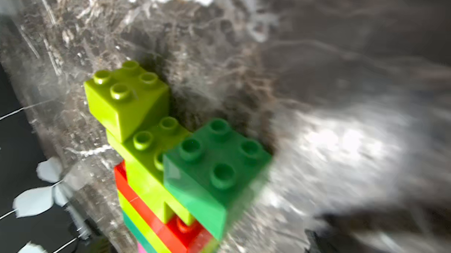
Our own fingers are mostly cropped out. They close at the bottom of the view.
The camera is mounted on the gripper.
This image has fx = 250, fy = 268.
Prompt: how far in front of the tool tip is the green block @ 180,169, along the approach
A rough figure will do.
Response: roughly 1 cm

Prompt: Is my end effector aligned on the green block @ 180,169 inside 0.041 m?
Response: yes

